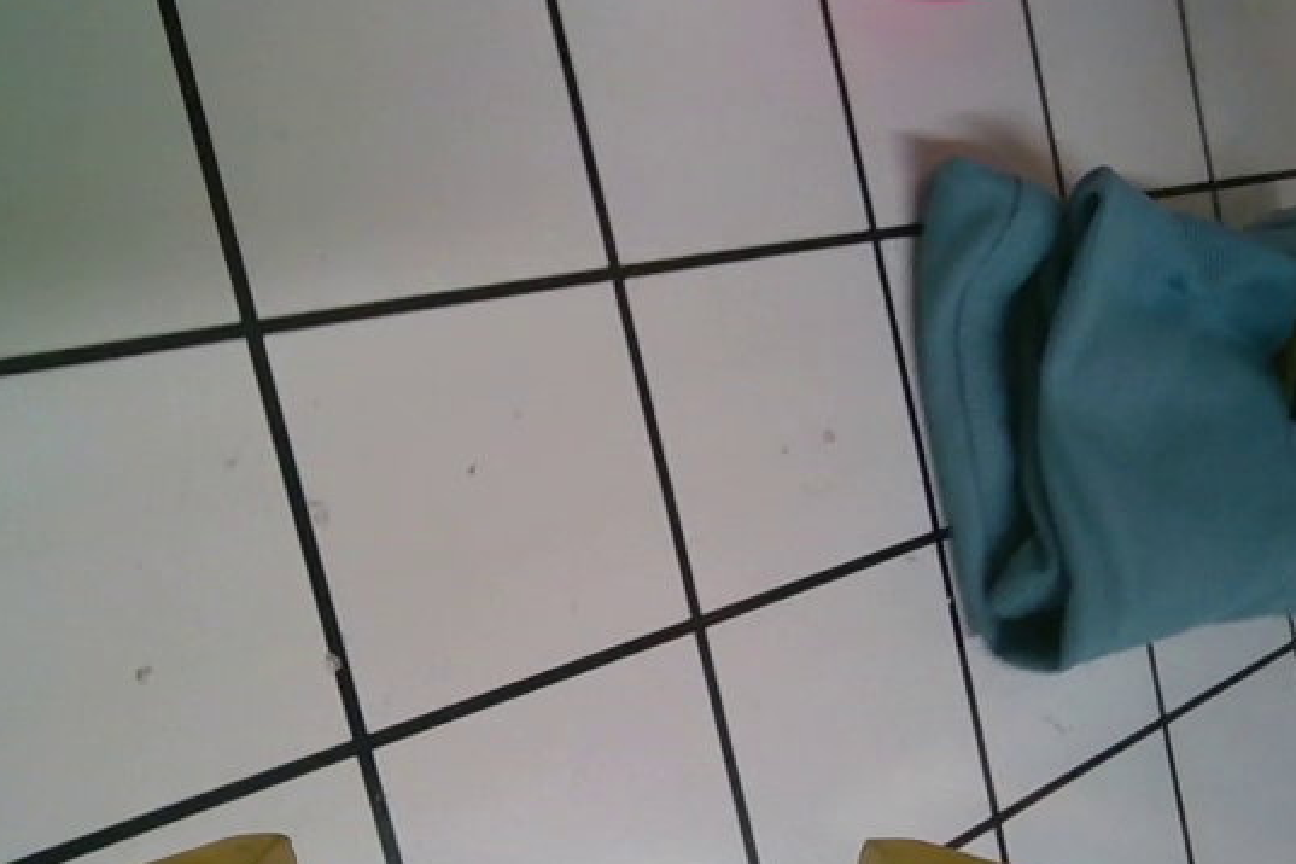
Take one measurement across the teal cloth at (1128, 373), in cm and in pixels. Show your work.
Real size ≈ 15.2 cm
Endpoints: (1128, 184), (1128, 645)
Apparent size = 645 − 184 = 461 px
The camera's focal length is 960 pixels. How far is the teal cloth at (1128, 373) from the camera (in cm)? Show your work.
Distance = focal length × real size / apparent size = 960 × 15.2 / 461 = 31.7 cm
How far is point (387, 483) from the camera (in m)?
0.23
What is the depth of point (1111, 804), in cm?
35.0
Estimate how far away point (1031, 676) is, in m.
0.33
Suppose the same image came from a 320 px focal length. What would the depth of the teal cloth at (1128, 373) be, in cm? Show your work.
Distance = focal length × real size / apparent size = 320 × 15.2 / 461 = 10.6 cm
